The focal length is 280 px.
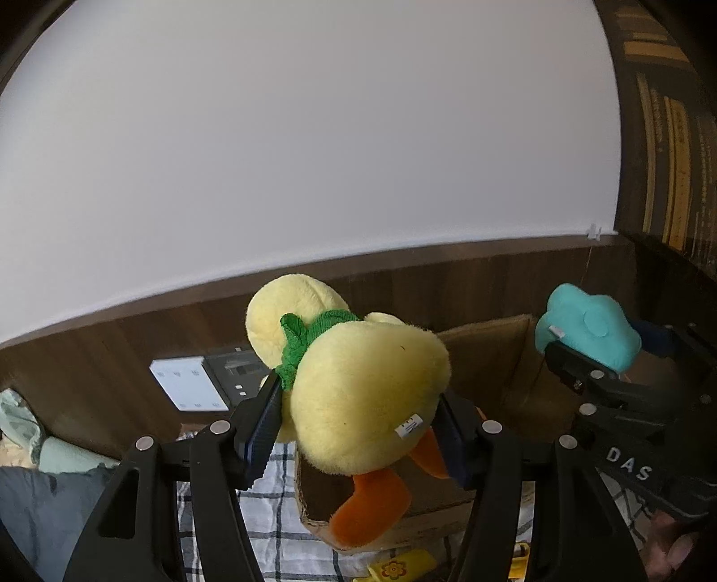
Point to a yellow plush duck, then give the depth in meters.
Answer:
[359,390], 0.087 meters

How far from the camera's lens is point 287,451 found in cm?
30.5

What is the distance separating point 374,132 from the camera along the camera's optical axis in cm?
23.6

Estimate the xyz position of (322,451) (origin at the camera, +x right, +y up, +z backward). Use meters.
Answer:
(-0.011, -0.051, -0.085)

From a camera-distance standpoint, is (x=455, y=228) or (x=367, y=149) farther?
(x=455, y=228)

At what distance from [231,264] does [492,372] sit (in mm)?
326

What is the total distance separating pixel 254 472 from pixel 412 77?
32.4 centimetres

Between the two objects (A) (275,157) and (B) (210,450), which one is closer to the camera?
(B) (210,450)

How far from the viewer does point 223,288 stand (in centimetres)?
27.6

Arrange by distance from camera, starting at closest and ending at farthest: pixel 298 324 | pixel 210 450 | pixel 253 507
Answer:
pixel 210 450 → pixel 298 324 → pixel 253 507

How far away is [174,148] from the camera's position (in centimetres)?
21.4

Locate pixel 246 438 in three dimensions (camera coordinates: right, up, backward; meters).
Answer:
(-0.032, -0.040, -0.071)

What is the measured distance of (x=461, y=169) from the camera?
26.1 centimetres

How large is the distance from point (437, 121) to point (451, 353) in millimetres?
240

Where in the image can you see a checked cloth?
(278,537)

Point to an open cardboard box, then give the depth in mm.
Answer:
(489, 354), 270 mm

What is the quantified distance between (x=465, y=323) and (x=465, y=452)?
26.3 cm

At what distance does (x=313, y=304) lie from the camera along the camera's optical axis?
0.13m

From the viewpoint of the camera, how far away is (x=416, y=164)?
0.26 m

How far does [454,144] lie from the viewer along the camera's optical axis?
24.6 centimetres
